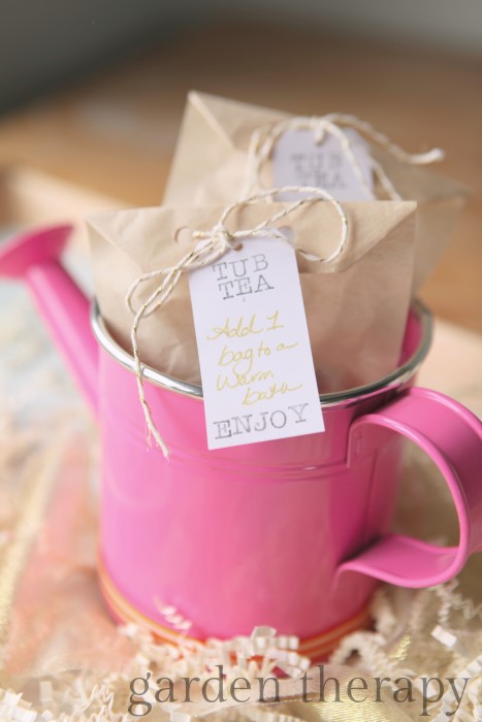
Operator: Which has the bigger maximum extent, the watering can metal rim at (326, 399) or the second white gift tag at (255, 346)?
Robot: the watering can metal rim
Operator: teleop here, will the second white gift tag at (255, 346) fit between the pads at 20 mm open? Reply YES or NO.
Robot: NO
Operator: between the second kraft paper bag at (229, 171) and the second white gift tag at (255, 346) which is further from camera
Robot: the second kraft paper bag
